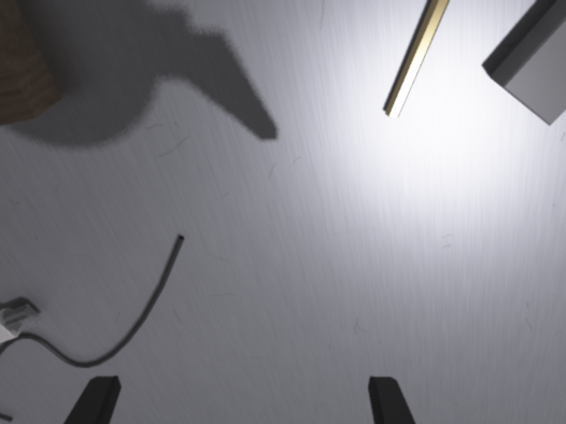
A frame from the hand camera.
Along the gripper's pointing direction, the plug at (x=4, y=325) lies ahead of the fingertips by 9.6 centimetres.
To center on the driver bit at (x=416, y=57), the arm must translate right.
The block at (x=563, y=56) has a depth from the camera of 16.2 centimetres.
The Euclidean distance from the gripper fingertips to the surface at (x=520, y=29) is 16.2 centimetres.
